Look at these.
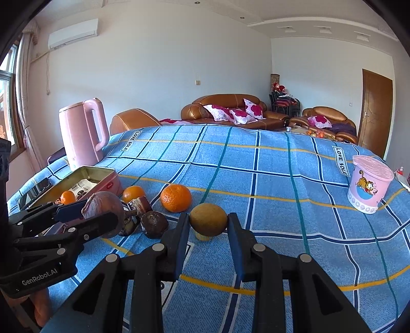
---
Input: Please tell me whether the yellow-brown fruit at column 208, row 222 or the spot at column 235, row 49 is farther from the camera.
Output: spot at column 235, row 49
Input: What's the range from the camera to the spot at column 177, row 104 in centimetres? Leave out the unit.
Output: 245
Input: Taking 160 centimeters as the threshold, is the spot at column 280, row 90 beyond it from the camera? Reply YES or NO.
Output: YES
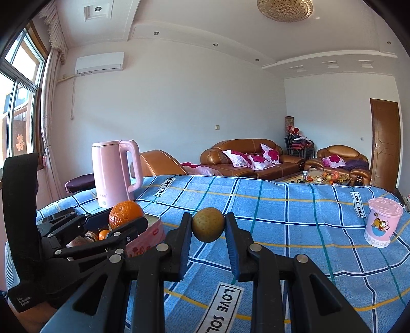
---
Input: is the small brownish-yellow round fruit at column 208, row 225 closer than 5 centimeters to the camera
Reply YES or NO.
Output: NO
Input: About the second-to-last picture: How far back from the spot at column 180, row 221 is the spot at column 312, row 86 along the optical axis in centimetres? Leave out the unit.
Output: 264
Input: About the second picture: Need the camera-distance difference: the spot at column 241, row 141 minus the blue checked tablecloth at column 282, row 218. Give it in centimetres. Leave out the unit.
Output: 262
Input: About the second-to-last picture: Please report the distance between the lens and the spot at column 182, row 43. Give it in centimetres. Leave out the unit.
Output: 197
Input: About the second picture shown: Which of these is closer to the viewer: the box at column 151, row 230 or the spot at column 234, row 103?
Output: box at column 151, row 230
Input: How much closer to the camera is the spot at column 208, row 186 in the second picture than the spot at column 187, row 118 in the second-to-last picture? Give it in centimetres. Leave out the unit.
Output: 190
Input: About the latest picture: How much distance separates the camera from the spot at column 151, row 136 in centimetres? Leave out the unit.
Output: 229
